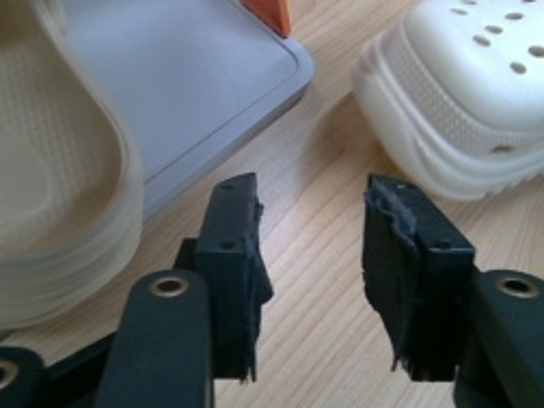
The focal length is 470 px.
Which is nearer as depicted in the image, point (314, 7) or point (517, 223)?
point (517, 223)

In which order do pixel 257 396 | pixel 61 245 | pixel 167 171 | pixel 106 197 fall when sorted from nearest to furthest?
pixel 61 245, pixel 106 197, pixel 257 396, pixel 167 171

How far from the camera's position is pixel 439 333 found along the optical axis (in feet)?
0.269

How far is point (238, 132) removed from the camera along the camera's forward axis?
0.795 feet

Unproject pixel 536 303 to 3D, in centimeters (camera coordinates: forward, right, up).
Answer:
(6.9, 3.9, -1.5)

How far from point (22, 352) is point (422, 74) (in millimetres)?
187

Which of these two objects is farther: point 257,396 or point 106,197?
point 257,396

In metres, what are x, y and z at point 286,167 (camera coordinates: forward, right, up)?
(0.253, 0.007, 0.020)

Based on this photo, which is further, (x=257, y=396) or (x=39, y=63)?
(x=257, y=396)

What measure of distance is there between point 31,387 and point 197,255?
1.23 inches

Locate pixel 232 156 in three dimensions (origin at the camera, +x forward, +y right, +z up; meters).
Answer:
(0.246, -0.021, 0.025)

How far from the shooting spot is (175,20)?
10.41 inches

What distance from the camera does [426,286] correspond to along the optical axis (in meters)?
0.080

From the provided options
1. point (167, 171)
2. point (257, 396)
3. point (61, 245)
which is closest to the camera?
point (61, 245)

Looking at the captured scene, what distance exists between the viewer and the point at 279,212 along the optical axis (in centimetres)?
23.8

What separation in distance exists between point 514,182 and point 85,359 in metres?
0.250

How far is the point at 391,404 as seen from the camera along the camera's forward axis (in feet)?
0.680

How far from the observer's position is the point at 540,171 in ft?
0.872

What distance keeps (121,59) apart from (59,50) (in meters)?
0.083

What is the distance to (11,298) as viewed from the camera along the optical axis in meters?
0.142

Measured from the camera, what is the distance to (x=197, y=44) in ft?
0.856

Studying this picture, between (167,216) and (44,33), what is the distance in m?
0.092

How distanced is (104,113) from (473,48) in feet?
0.495
